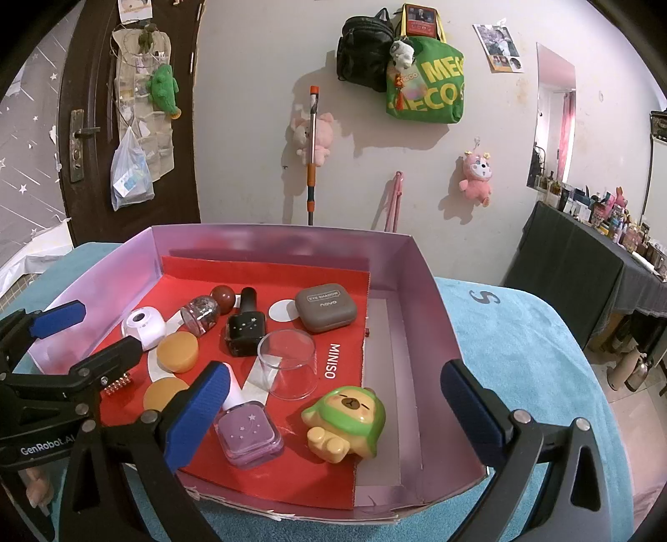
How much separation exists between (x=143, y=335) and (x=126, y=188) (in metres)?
0.83

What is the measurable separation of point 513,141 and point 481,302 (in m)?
1.15

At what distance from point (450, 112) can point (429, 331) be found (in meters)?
1.00

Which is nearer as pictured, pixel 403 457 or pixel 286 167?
pixel 403 457

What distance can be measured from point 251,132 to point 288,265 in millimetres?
1103

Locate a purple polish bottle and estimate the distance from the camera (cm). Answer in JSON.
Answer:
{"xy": [247, 437], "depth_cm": 11.8}

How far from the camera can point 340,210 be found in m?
1.19

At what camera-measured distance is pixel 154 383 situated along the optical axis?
137mm

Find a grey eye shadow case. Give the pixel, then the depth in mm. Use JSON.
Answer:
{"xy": [326, 308], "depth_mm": 212}

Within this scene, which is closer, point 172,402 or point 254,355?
point 172,402

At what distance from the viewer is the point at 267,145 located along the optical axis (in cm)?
104.4

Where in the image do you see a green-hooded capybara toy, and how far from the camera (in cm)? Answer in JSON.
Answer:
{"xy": [347, 420], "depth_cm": 11.7}

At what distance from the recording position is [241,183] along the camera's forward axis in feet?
3.82

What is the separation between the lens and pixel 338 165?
1063mm

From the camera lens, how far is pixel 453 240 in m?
1.19

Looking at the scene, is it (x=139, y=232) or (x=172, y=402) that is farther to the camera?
(x=139, y=232)

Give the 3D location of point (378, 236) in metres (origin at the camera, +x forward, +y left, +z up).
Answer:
(0.242, -0.043, 0.051)

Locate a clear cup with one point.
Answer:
[288,363]

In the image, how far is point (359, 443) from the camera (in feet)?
0.36

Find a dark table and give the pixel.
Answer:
(583, 257)

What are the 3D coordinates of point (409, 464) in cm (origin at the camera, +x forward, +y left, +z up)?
(12.5, -4.6, -10.7)

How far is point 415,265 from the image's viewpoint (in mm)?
215
